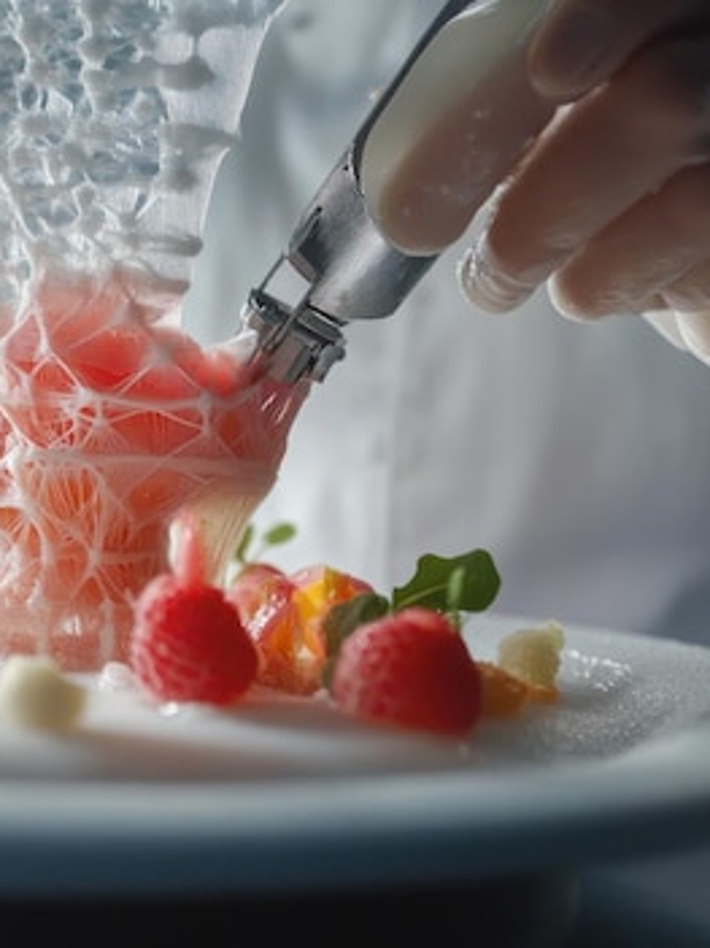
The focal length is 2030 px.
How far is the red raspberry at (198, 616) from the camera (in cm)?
34.2
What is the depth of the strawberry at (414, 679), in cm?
33.2
